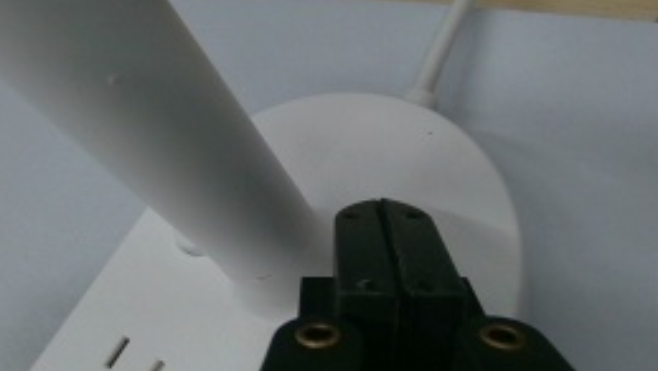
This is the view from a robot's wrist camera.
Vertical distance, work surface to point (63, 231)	0.0 cm
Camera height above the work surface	13.4 cm
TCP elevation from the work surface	3.7 cm
